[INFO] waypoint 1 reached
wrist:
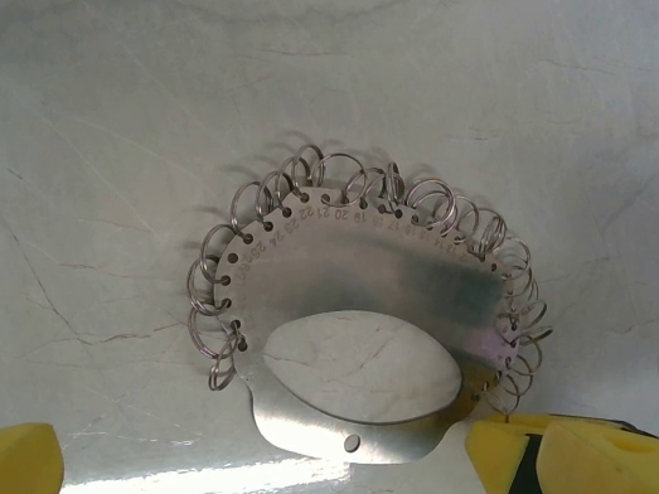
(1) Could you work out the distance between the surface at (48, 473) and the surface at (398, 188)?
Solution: 0.180 meters
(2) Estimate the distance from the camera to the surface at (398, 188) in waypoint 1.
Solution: 0.231 meters
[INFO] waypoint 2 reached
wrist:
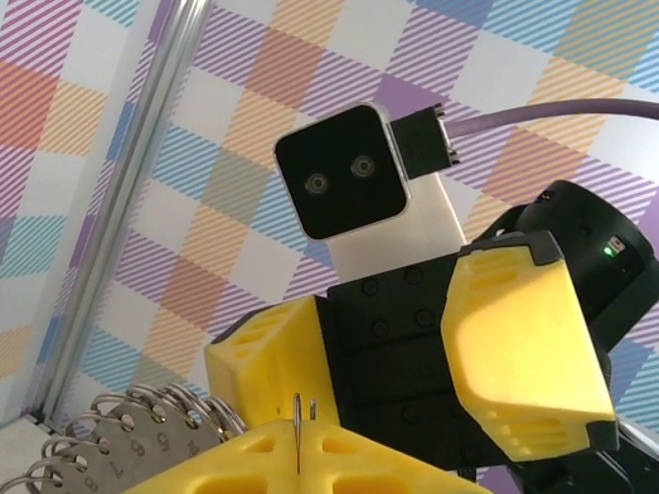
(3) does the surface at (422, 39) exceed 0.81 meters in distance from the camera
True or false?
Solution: false
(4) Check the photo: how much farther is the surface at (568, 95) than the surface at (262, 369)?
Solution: 0.488 meters
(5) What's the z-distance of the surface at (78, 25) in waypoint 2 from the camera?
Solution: 0.547 meters
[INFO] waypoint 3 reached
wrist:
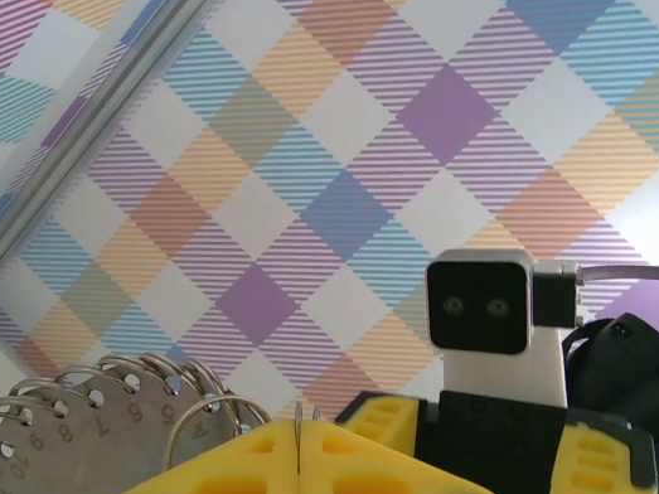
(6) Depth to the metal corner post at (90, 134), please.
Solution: 0.657 meters
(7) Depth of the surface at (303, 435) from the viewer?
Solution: 0.082 meters
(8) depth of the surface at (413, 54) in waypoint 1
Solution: 0.232 meters
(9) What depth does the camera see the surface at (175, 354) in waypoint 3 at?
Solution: 0.715 meters
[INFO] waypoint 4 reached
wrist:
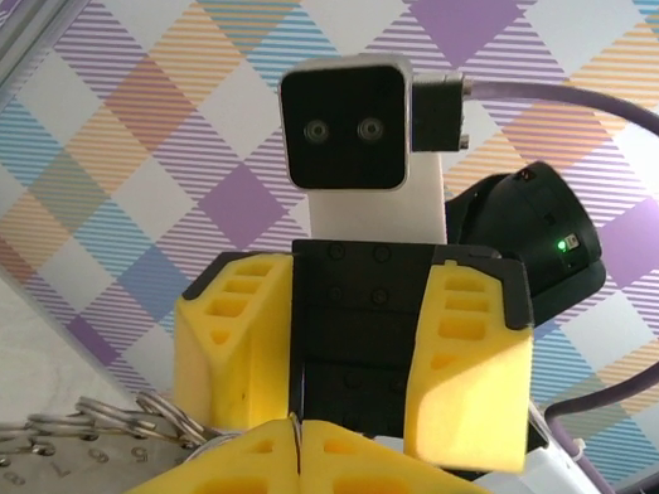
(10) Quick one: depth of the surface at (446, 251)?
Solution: 0.162 meters
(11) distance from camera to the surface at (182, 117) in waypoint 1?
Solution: 0.181 meters
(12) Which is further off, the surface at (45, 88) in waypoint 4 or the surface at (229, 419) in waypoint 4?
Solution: the surface at (45, 88) in waypoint 4
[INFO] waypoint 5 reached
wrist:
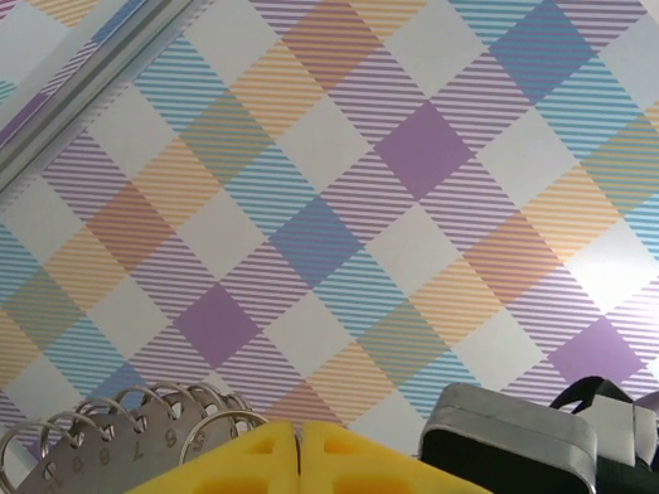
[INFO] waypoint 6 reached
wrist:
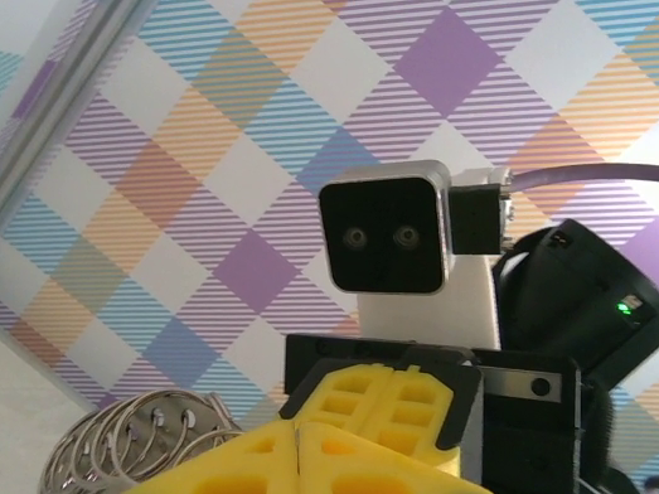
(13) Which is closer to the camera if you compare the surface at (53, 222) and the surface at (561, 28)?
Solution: the surface at (561, 28)
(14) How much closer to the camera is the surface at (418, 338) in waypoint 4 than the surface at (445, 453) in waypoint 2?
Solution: 0.050 meters
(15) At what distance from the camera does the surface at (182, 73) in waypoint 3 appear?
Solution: 0.658 meters
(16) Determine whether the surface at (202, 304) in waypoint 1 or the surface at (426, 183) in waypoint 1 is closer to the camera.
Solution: the surface at (202, 304) in waypoint 1
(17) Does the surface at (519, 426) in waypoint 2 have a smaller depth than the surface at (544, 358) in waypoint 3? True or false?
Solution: true
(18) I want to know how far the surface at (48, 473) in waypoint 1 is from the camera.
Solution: 0.086 meters
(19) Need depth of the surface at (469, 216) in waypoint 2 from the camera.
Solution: 0.646 meters
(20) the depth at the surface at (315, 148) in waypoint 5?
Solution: 0.627 meters
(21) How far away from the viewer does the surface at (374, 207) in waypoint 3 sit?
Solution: 0.651 meters
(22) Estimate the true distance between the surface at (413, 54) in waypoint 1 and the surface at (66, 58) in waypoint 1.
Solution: 0.148 meters
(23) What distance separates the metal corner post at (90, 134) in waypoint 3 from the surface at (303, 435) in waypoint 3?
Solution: 0.685 meters
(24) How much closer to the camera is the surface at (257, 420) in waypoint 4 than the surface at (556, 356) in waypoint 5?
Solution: 0.532 meters
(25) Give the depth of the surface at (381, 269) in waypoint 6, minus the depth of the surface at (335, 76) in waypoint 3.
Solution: -0.462 meters
